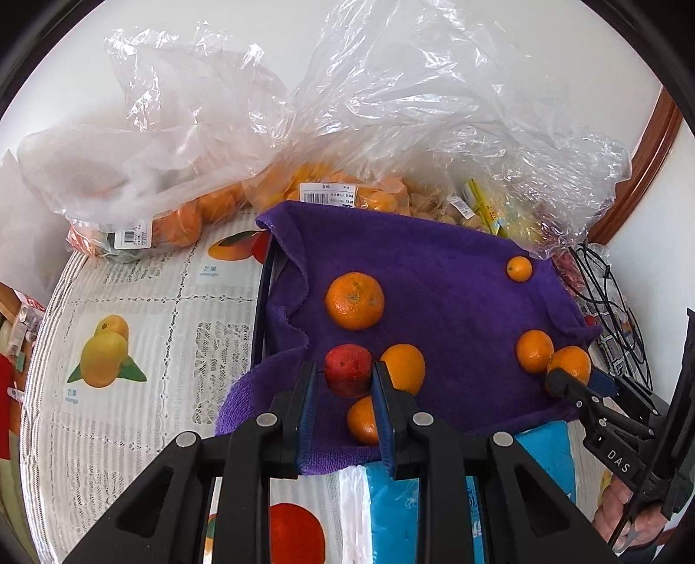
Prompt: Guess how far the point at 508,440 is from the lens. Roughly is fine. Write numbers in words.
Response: sixty millimetres

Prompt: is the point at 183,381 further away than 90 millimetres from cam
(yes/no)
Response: yes

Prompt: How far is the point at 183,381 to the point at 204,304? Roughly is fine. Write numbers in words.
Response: sixty-four millimetres

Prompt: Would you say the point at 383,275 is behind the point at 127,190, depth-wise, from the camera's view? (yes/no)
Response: yes

